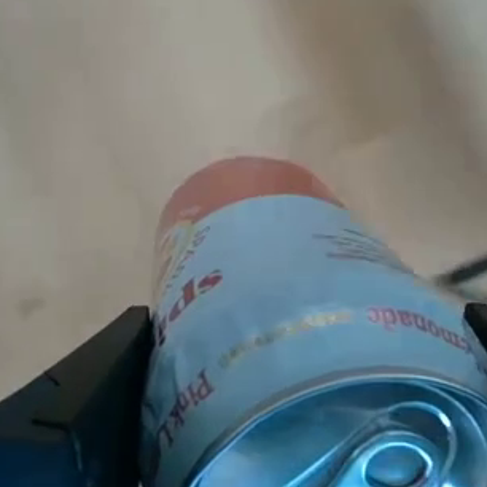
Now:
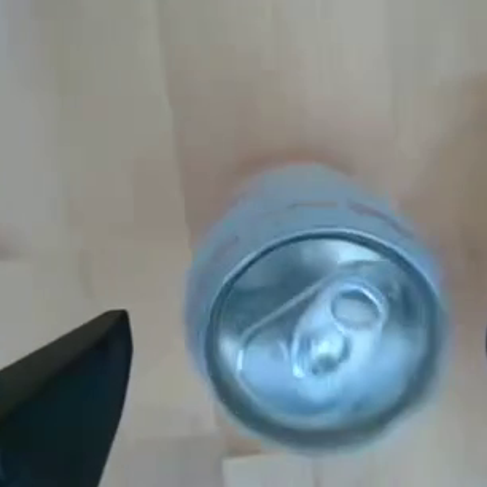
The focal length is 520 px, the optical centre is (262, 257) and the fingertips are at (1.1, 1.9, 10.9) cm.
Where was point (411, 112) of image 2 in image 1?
[256, 134]
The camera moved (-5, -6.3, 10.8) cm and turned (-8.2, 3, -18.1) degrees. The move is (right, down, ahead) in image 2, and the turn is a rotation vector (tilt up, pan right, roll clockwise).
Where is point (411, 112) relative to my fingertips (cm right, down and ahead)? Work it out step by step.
Same point in image 1: (256, 134)
Lens distortion: small
Without the rotation = (256, 134) rotated by (8.2, -3, 18.1) degrees = (281, 53)
Shift in x = 281 − 411 = -130 px
Pixels from centre = 281 − 262 = 19 px
Depth = (focal length × move right − pixels from centre × move ahead) ÷ shift = (520 × (-5) − 19 × 10.8) ÷ (-130) = (-2600 − 205.2) ÷ (-130) = -2805.2 ÷ (-130) = 21.6 cm
Right of the camera = (x − centre x) × depth ÷ focal length = (411 − 262) × 21.6 ÷ 520 = 6.2 cm
Down from the camera = (y − centre y) × depth ÷ focal length = (112 − 257) × 21.6 ÷ 520 = -6.0 cm
Offset = (right, down, depth) − fingertips = (6.2, -6.0, 21.6) − (1.1, 1.9, 10.9) = (5.1, -7.9, 10.7) cm
Would closing now pinch that exact spot? no
